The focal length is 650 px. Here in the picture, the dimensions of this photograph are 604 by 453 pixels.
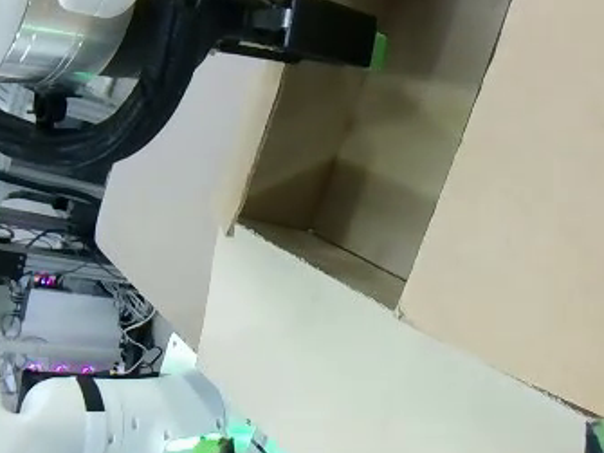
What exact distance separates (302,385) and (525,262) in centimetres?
19.5

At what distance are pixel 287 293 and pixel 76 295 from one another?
2.10 meters

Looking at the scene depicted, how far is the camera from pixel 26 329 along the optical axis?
2240 millimetres

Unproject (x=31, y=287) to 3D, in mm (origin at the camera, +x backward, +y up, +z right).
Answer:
(-2233, -211, -989)

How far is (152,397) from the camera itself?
0.79 m

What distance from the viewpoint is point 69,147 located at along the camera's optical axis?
26.5 cm

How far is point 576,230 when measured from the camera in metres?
0.26

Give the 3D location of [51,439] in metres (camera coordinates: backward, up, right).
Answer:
(-0.680, -0.236, -0.291)

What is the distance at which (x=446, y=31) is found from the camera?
485 millimetres

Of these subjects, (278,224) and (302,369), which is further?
(278,224)

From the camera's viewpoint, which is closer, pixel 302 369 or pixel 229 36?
pixel 229 36

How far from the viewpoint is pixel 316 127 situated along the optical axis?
52.3cm

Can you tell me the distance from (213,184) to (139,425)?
12.15 inches

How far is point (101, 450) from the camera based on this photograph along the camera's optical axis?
732 millimetres

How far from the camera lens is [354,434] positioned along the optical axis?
1.226 ft

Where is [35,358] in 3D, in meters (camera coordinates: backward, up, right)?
(-2.251, -0.471, -0.998)

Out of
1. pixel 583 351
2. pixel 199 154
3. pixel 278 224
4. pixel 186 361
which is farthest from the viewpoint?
pixel 186 361

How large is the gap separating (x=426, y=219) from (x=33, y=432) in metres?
0.50

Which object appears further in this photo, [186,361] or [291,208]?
[186,361]

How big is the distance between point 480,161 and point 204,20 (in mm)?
134

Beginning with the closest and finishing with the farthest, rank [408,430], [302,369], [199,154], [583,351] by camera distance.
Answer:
[583,351] → [408,430] → [302,369] → [199,154]

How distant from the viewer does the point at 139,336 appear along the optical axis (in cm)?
252.2

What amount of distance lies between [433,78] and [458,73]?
0.02 meters
